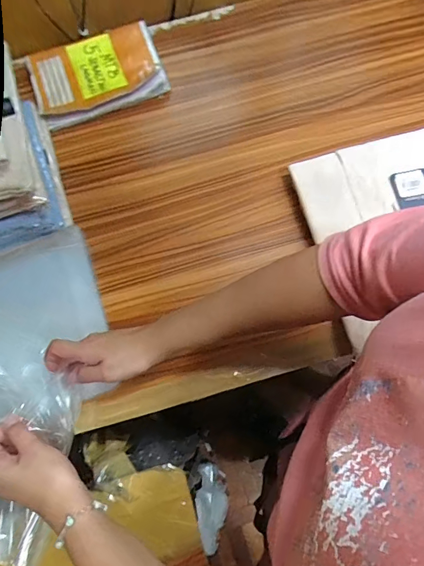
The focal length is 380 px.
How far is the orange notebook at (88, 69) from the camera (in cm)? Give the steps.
Edge pixels: (34, 97), (159, 58)
Real size ≈ 20.6 cm
Apparent size = sqrt((159 - 34)^2 + (97 - 58)^2) = 131 px
Distance from the camera = focal length * real size / apparent size = 380 * 20.6 / 131 = 59.8 cm
